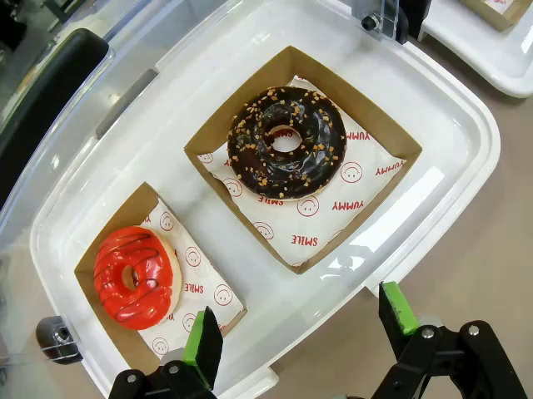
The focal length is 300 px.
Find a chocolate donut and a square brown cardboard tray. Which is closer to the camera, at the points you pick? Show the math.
Chocolate donut: at (296, 174), depth ≈ 21.7 cm
Square brown cardboard tray: at (291, 62), depth ≈ 24.2 cm
Comparison: 21.7 < 24.2
Closer: chocolate donut
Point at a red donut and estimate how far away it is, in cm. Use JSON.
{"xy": [134, 257], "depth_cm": 23.8}
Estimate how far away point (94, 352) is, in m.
0.25
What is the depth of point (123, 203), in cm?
25.5
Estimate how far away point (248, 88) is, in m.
0.24
